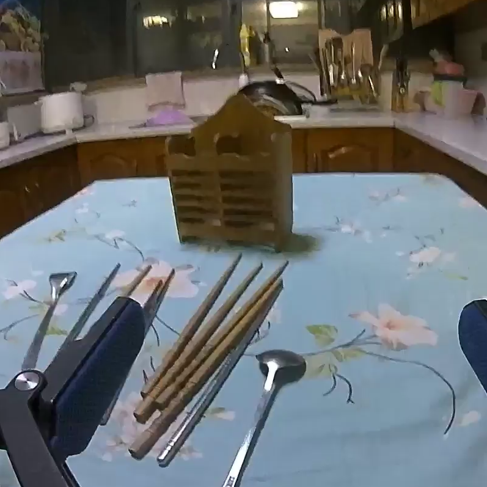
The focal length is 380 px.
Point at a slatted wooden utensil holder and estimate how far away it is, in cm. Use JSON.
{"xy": [229, 170], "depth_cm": 39.6}
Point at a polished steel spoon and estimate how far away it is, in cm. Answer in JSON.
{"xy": [280, 366], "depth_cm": 23.6}
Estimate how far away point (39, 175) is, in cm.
116.9
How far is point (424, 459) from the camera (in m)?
0.15
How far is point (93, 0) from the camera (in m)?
1.80
